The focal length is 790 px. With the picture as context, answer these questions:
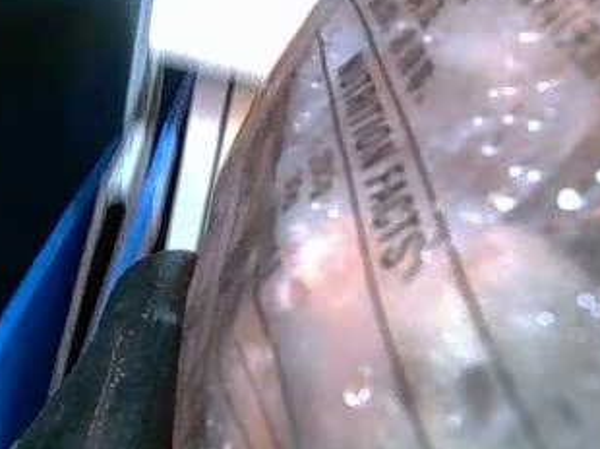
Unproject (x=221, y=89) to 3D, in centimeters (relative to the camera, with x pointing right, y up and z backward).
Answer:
(-4.3, 7.3, -42.3)

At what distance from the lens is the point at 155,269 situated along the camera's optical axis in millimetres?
84

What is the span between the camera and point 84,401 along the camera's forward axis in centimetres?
6.5

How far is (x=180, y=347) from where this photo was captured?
7.0 centimetres

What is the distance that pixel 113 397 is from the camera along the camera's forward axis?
6.5 cm

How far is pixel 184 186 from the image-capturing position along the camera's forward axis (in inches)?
17.11

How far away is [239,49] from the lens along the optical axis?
40.0cm

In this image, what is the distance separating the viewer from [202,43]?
395mm

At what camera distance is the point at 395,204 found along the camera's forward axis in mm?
61

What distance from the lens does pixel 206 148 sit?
0.432 m
